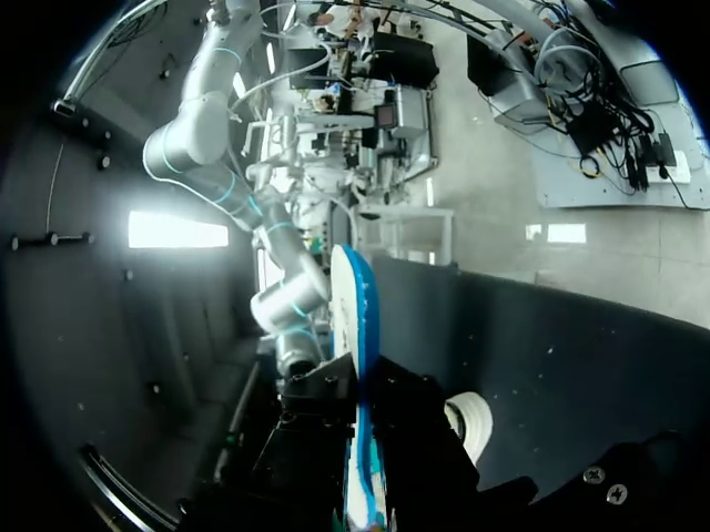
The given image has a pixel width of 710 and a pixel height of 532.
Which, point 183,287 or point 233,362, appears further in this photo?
point 233,362

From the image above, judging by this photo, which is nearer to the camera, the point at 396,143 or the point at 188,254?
the point at 396,143

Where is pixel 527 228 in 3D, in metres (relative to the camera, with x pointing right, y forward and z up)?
(0.748, 0.850, 0.197)

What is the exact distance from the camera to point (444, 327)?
0.341 m

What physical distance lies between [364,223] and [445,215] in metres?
0.559

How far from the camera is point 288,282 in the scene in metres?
0.468

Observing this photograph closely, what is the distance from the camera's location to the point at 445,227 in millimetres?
1519

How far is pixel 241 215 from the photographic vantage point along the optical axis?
0.521 metres

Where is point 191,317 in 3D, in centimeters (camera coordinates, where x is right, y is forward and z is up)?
(-267.0, 294.0, -70.5)

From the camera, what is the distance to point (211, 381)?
3.229 m

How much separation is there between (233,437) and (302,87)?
14.934 ft

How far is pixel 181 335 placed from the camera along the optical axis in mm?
2599

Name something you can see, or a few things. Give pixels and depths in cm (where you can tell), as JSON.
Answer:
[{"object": "insole", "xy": [357, 355]}, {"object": "shoe", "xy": [472, 421], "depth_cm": 21.0}]

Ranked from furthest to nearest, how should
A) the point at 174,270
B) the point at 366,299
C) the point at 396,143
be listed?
1. the point at 174,270
2. the point at 396,143
3. the point at 366,299

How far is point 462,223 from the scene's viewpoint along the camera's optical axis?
138.9cm

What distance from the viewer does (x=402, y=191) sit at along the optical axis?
2354 mm

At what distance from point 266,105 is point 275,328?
544.7cm

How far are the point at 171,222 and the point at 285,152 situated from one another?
1.390 m
